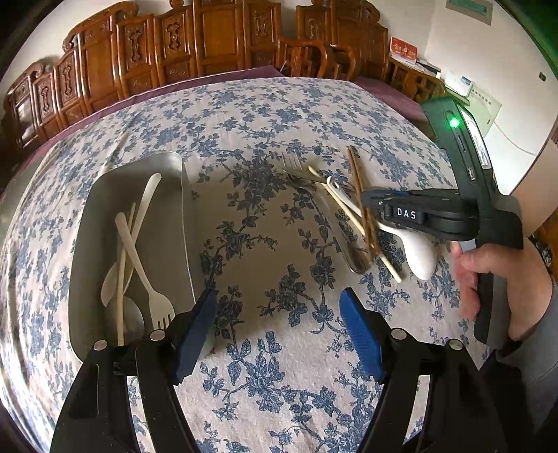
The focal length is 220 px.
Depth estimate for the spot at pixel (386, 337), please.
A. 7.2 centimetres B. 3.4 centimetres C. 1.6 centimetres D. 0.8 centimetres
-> A
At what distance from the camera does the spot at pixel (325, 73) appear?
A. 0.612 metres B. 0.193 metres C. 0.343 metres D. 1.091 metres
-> A
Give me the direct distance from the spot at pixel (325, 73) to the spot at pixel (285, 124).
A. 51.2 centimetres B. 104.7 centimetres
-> A
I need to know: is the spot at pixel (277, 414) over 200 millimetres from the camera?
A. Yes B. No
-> B
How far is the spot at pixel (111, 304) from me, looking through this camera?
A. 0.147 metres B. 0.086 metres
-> A
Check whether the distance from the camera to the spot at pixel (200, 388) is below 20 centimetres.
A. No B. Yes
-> B
